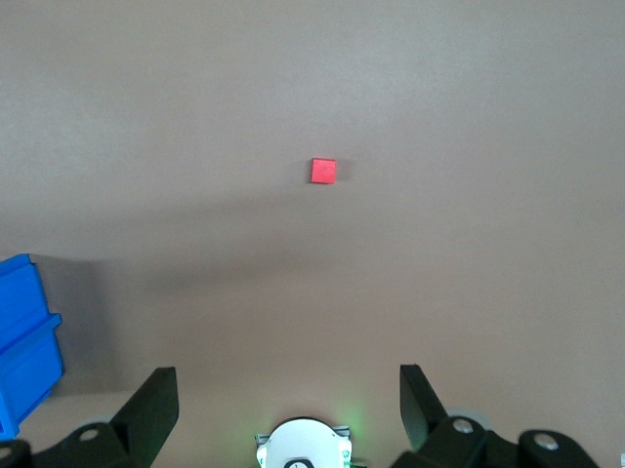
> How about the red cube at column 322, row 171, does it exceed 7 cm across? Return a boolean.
false
